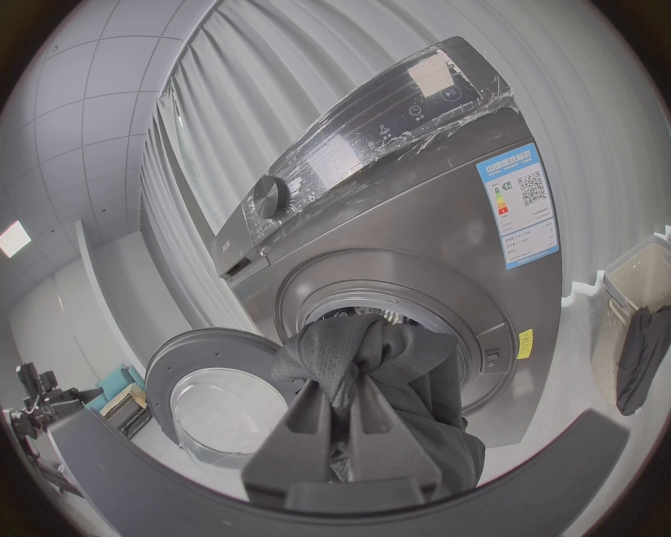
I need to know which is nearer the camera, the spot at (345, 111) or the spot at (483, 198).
The spot at (483, 198).
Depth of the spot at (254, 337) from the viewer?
Approx. 36.7 centimetres.
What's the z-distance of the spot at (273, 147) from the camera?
Approx. 77.8 centimetres.
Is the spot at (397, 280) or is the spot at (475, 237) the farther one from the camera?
The spot at (397, 280).
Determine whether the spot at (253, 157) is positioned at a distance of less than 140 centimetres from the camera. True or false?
True.
